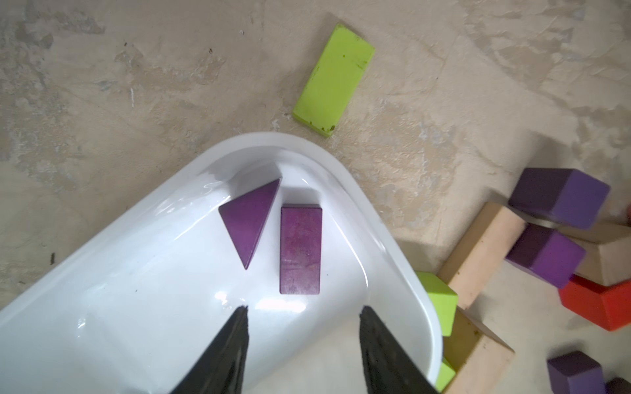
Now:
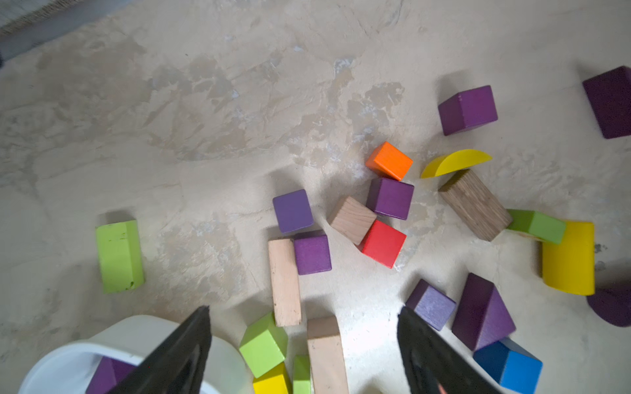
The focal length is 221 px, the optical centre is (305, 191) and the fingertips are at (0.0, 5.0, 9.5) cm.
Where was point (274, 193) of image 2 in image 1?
[527, 161]
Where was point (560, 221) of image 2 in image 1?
out of view
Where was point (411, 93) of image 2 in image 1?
out of view
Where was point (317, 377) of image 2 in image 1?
[462, 374]
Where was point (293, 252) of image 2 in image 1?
[519, 238]
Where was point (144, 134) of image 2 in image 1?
out of view
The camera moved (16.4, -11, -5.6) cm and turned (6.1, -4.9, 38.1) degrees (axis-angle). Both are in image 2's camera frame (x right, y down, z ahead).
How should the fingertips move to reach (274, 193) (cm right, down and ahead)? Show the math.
In image 1: (527, 161)
Lens distortion: small
Without the rotation = (527, 161) rotated by (-6.1, 4.9, -38.1) degrees = (493, 40)
Disparity in x = 493 - 274 = 219 px
Pixels from centre = 493 - 305 = 188 px
Depth = (focal length * move right - pixels from centre * move ahead) / disparity = (221 * 16.4 - 188 * (-5.6)) / 219 = (3624.4 - (-1052.8)) / 219 = 4677.2 / 219 = 21.4 cm
Right of the camera = (x - centre x) * depth / focal length = (274 - 305) * 21.4 / 221 = -3.0 cm
Down from the camera = (y - centre y) * depth / focal length = (193 - 191) * 21.4 / 221 = 0.2 cm
From the fingertips = (right, down, depth) - fingertips = (-3.0, 0.2, 21.4) - (0.0, 5.0, 9.5) = (-3.0, -4.8, 11.9) cm
Would closing now pinch that exact spot? no
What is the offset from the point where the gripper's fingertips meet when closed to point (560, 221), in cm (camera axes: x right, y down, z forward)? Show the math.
In image 1: out of view, so can't triangulate
Estimated depth: about 18.3 cm
Right of the camera: about 21.3 cm
Down from the camera: about 2.4 cm
From the fingertips = (right, down, depth) - fingertips = (21.3, 2.4, 18.3) - (0.0, 5.0, 9.5) = (21.3, -2.6, 8.8) cm
Would closing now pinch that exact spot? no
